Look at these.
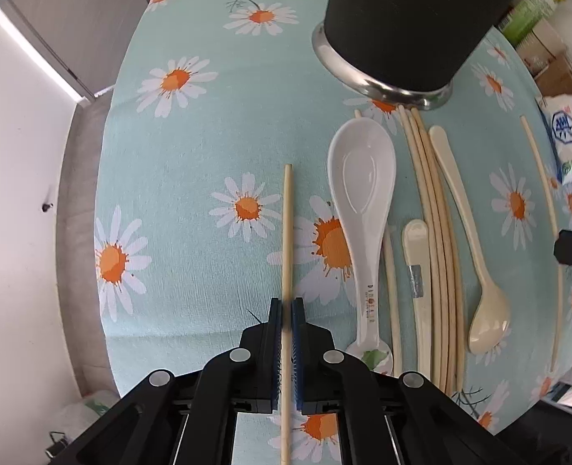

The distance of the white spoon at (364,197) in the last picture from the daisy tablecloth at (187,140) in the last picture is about 4 inches.
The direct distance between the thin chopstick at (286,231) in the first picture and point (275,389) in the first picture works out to 3 inches.
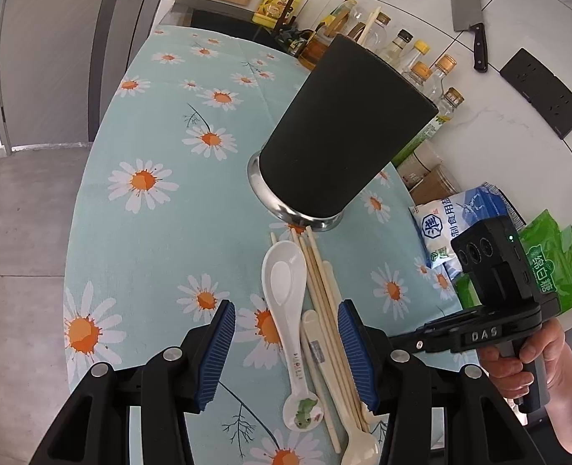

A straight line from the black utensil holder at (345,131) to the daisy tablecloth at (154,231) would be 6 inches long.
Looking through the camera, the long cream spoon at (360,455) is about 5 inches away.
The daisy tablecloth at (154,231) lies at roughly 7 inches from the camera.
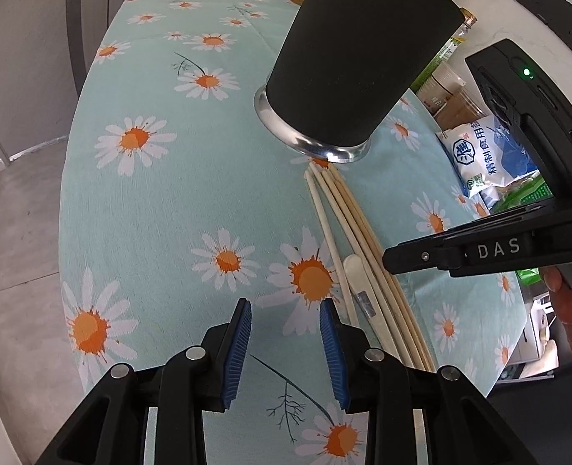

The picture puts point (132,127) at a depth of 6 inches.
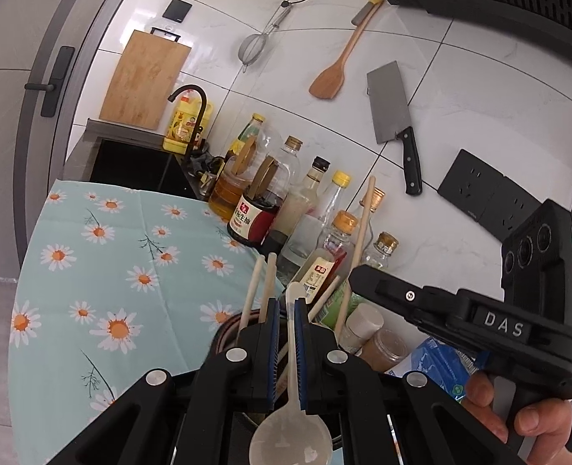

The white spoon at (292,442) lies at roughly 3 inches from the camera.
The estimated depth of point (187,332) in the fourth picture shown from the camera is 12 inches.
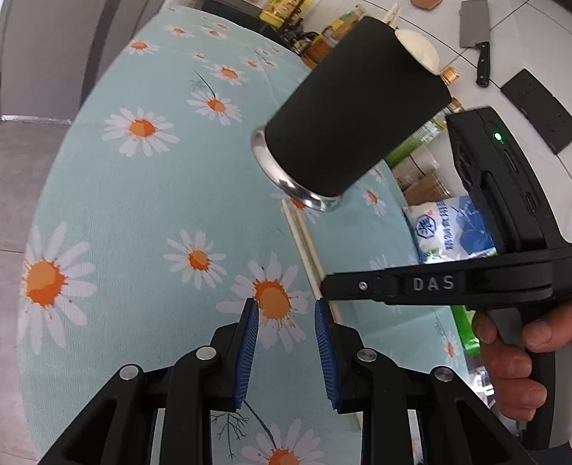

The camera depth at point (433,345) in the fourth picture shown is 12 inches.
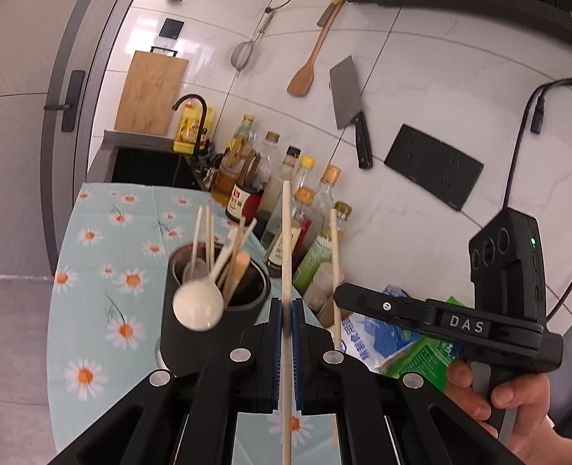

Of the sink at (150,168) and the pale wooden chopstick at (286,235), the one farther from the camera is the sink.
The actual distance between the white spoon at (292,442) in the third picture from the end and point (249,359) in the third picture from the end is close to 2 inches.
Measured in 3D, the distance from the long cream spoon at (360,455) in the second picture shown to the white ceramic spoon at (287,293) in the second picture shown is 6 inches.
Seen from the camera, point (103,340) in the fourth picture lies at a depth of 9 inches.
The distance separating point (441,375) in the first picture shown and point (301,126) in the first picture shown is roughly 7 inches.
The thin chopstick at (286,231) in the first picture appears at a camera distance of 5 inches.
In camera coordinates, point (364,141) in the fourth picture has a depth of 19 inches.
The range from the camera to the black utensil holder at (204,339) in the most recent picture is 9 inches.
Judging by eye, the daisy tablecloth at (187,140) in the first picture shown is 6 inches from the camera.
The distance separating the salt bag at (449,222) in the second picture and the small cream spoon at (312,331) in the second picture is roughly 12 inches.
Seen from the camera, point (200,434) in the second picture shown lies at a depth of 4 inches.
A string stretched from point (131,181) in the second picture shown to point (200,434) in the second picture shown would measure 8 inches.
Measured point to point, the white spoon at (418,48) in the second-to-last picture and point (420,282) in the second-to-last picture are 6 inches apart.
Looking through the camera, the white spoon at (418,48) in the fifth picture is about 5 inches away.
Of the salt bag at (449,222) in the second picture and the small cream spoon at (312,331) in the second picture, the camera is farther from the salt bag.
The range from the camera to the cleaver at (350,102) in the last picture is 20 inches.
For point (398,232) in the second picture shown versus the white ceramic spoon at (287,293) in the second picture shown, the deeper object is point (398,232) in the second picture shown.
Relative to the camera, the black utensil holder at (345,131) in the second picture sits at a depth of 7 inches.
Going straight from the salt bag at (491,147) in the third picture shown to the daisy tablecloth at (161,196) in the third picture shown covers 16 inches.
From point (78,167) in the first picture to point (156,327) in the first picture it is 58 inches.
